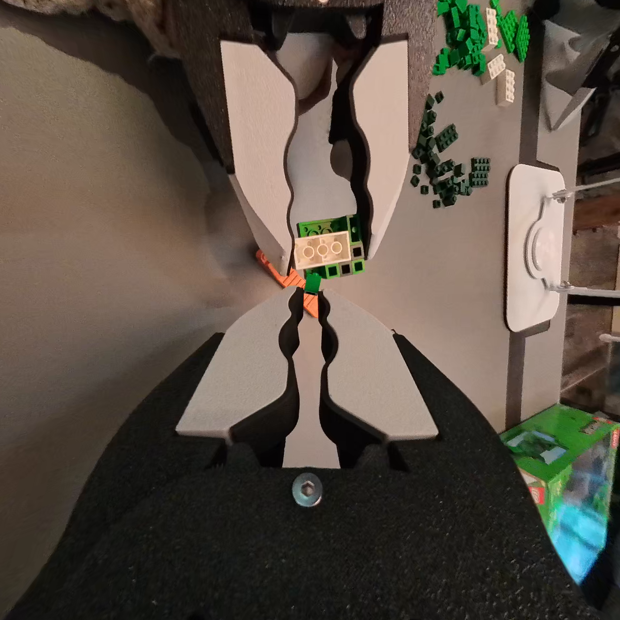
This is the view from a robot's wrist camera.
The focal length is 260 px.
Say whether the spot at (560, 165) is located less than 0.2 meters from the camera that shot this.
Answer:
no
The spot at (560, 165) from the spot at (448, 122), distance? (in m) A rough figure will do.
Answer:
0.28
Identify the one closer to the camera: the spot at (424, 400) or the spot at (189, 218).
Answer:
spot at (424, 400)
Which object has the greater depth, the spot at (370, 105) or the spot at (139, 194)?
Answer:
spot at (139, 194)
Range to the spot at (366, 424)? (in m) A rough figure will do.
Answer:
0.07
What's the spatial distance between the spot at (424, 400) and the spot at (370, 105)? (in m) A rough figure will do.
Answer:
0.12
